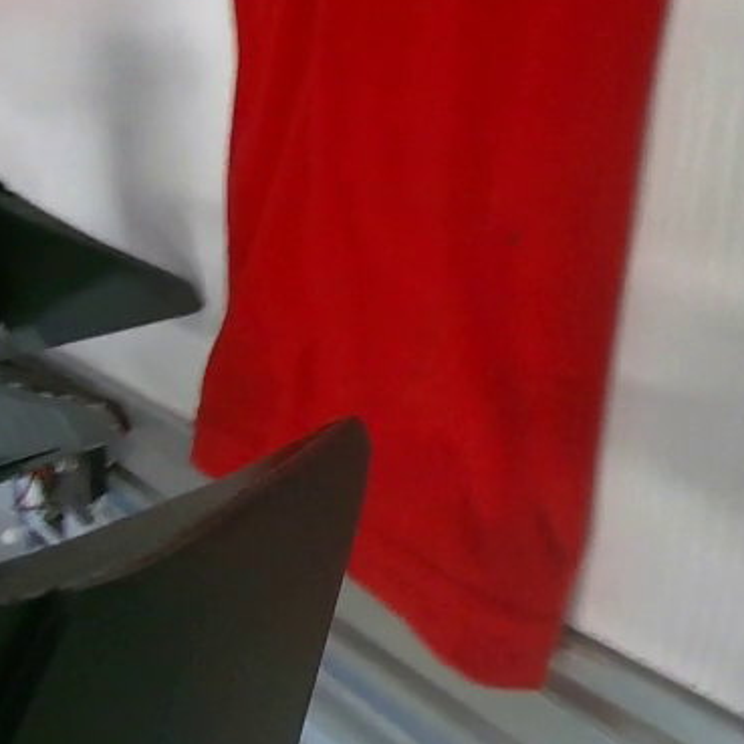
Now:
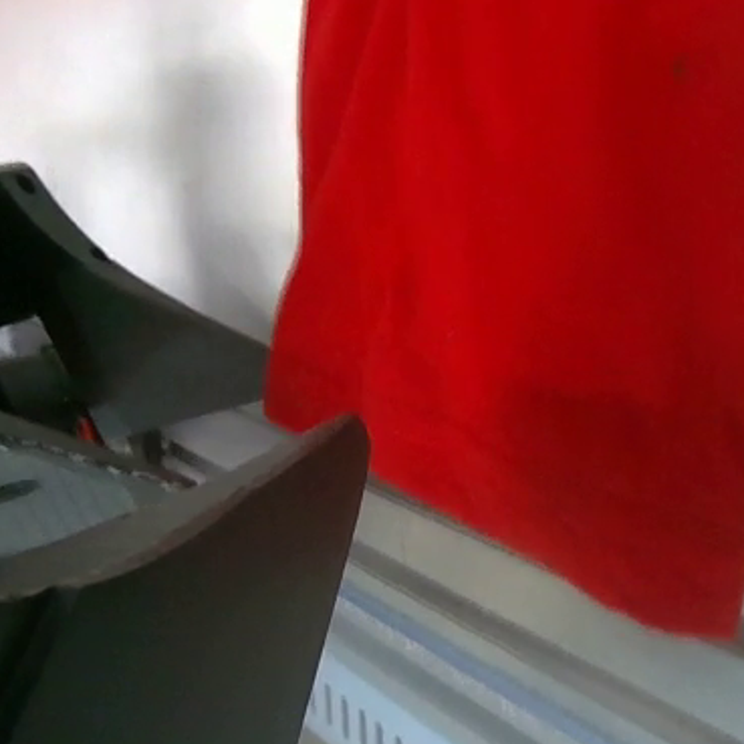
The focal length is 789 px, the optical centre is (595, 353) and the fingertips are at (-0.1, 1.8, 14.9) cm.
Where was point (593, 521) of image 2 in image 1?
[439, 588]
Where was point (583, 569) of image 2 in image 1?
[427, 627]
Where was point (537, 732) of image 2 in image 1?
out of view
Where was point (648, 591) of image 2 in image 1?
[478, 648]
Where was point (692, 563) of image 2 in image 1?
[508, 632]
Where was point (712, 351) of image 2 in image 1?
[530, 464]
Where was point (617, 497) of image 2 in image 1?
[458, 571]
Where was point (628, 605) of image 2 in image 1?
[459, 661]
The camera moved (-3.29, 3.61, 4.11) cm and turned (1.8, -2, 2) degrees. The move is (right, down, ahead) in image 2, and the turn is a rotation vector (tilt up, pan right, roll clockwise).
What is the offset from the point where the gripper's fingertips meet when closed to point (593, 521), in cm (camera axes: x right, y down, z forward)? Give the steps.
Same point in image 1: (439, 588)
Lens distortion: small
Corrected for the turn = (439, 588) rotated by (-1.8, 2, -2) degrees = (475, 619)
Parallax in x = 475 - 593 = -118 px
Pixels from centre = 475 - 595 = -120 px
Depth = (focal length × move right - pixels from centre × move ahead) / parallax = (789 × (-3.29) - (-120) × 4.11) / (-118) = (-2595.81 - (-493.2)) / (-118) = -2102.61 / (-118) = 17.8 cm
Right of the camera = (x - centre x) × depth / focal length = (593 - 595) × 17.8 / 789 = 0.0 cm
Down from the camera = (y - centre y) × depth / focal length = (521 - 353) × 17.8 / 789 = 3.8 cm
Offset = (right, down, depth) - fingertips = (0.0, 3.8, 17.8) - (-0.1, 1.8, 14.9) = (0.1, 2.0, 2.9) cm
Between the fingers? no
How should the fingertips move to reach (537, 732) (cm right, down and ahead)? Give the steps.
Same point in image 1: out of view, so can't triangulate
Depth by eye ≈ 22.1 cm
Right of the camera = (x - centre x) × depth / focal length = (537 - 595) × 22.1 / 789 = -1.6 cm
Down from the camera = (y - centre y) × depth / focal length = (732 - 353) × 22.1 / 789 = 10.6 cm
Offset = (right, down, depth) - fingertips = (-1.6, 10.6, 22.1) - (-0.1, 1.8, 14.9) = (-1.5, 8.8, 7.2) cm
Between the fingers? no
